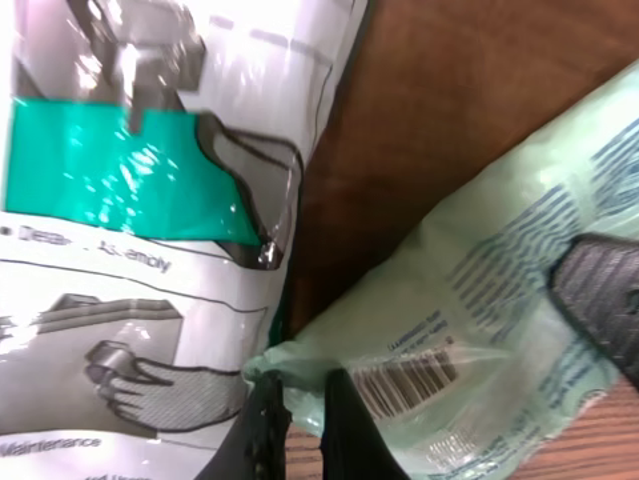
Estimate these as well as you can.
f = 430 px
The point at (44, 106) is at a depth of 66mm.
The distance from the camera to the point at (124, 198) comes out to 74mm.
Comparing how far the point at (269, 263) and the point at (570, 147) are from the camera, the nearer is the point at (269, 263).
